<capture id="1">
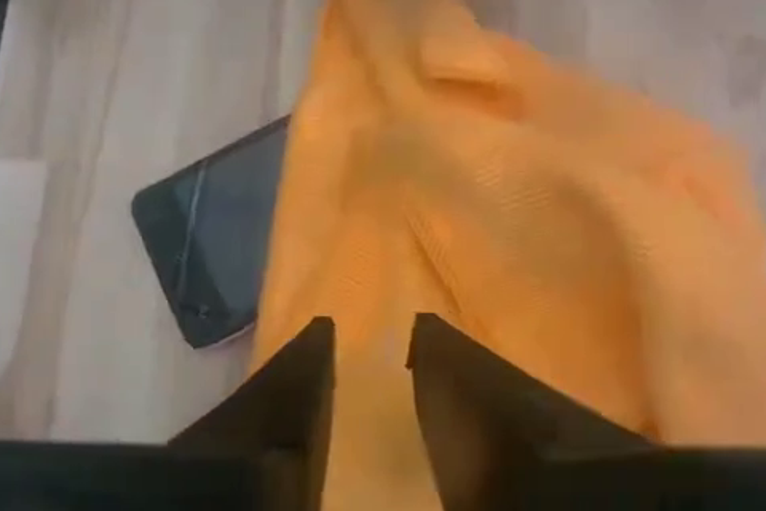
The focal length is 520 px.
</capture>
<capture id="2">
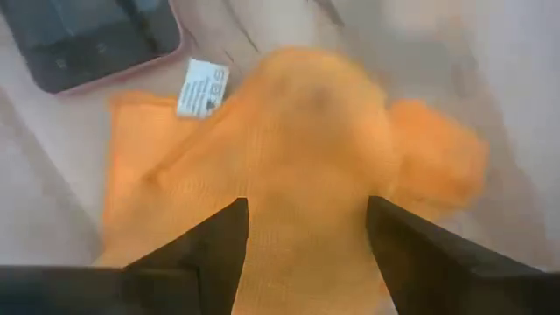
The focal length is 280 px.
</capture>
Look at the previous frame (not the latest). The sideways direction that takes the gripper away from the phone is right.
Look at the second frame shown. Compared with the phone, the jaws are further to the right in the image.
